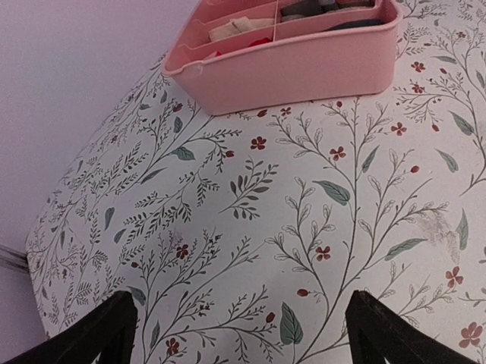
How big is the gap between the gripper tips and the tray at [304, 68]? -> ~0.193 m
